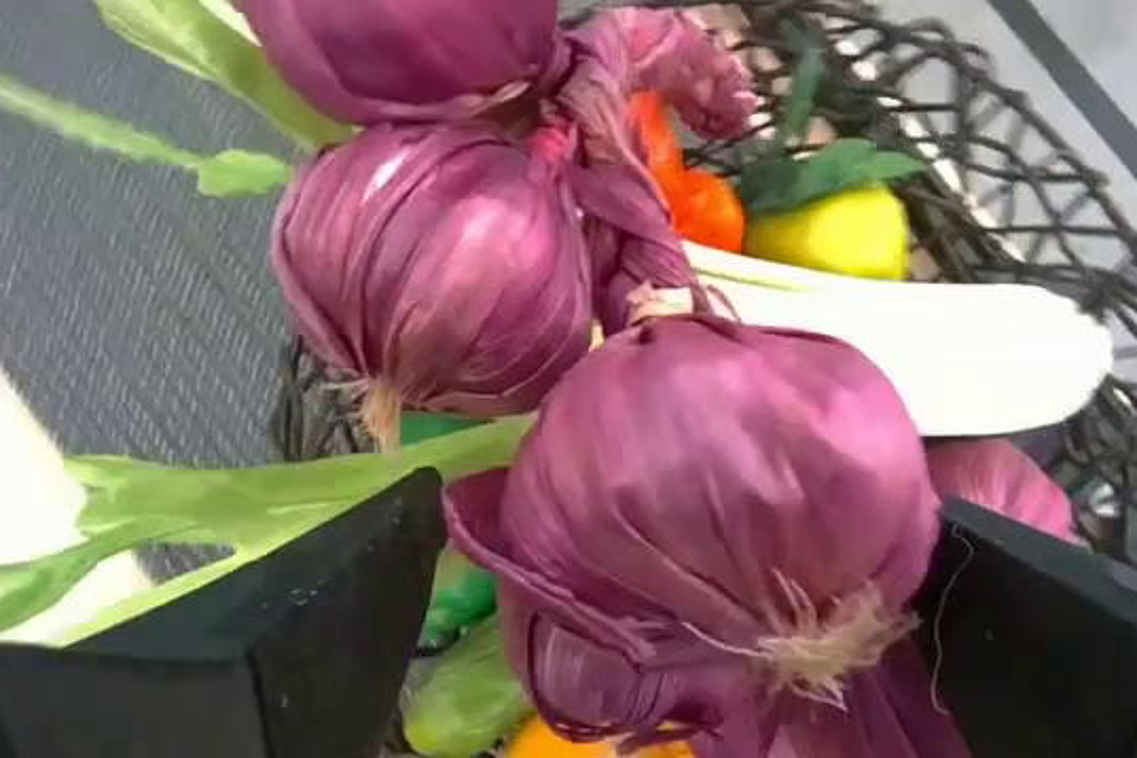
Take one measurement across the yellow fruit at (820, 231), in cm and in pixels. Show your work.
Actual size ~ 6.4 cm
Opposite edges: (748, 231), (909, 231)
Apparent size = 909 - 748 = 161 px
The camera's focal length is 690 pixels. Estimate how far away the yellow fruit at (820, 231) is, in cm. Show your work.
Depth = focal length * actual size / apparent size = 690 * 6.4 / 161 = 27.4 cm
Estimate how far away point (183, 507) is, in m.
0.13
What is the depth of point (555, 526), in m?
0.09
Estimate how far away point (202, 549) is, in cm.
30.4
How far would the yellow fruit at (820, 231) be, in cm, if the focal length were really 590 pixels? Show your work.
Depth = focal length * actual size / apparent size = 590 * 6.4 / 161 = 23.5 cm
